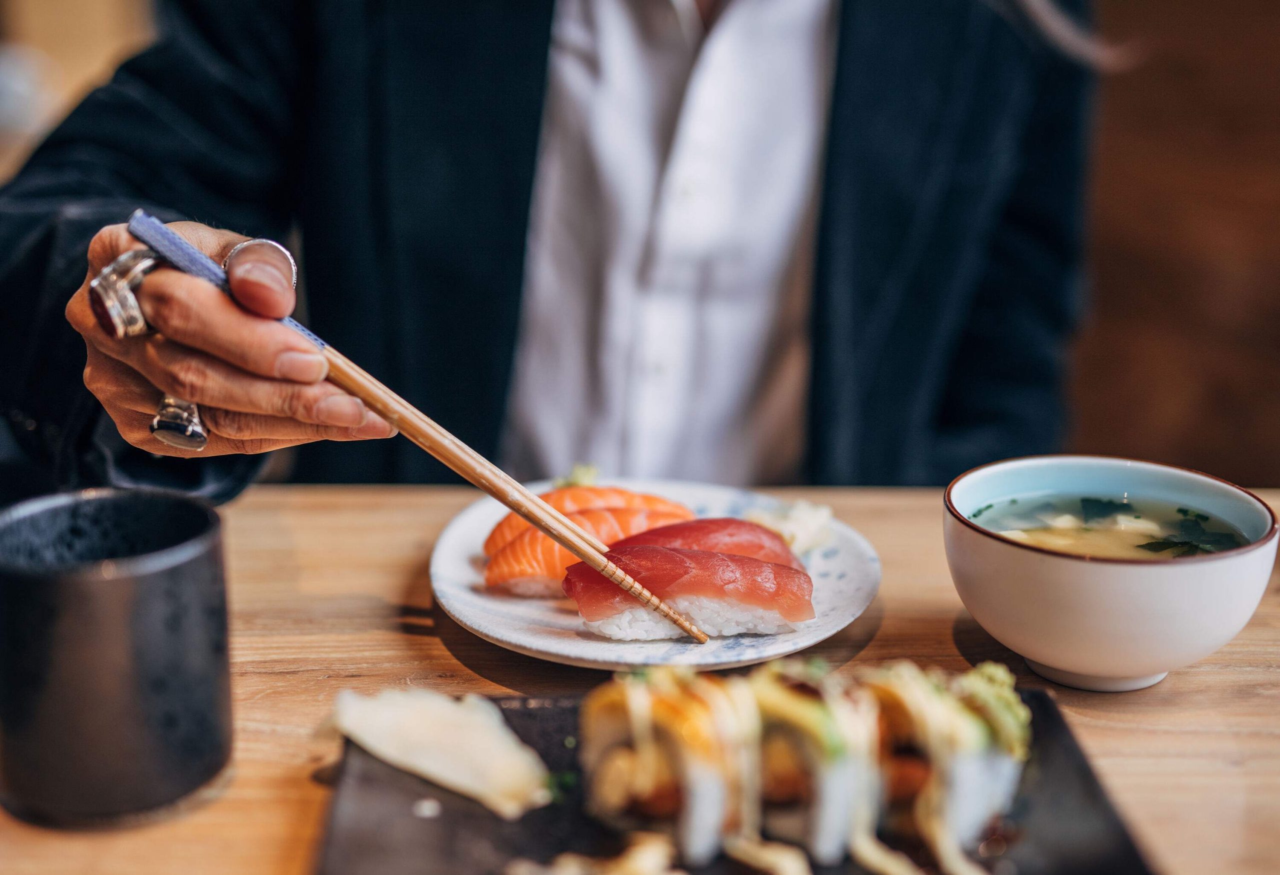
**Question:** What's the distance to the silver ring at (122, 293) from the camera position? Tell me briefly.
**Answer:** Around 42.2 centimeters.

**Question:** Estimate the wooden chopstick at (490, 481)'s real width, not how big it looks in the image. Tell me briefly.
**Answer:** Looks like 0.8 centimeters.

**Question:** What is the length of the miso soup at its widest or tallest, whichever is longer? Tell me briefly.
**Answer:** I'd put the miso soup at 9.5 centimeters.

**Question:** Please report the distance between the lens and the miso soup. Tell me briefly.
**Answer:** Maybe 47.1 centimeters.

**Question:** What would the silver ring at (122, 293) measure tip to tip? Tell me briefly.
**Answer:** Around 2.7 centimeters long.

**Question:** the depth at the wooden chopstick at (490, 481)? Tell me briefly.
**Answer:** The camera is 44.4 centimeters from the wooden chopstick at (490, 481).

